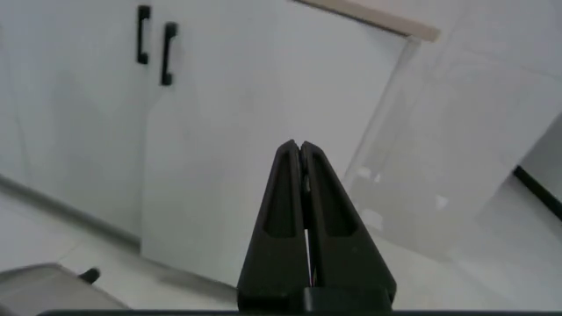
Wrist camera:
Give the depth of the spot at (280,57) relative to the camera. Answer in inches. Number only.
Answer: 18.1
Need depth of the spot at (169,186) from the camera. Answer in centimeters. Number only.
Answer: 65.3
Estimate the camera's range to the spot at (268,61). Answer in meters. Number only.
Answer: 0.467
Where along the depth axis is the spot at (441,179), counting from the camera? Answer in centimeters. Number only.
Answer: 111.2
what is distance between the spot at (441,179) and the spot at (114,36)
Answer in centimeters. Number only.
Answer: 113.3
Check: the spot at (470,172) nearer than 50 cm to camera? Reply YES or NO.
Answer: NO
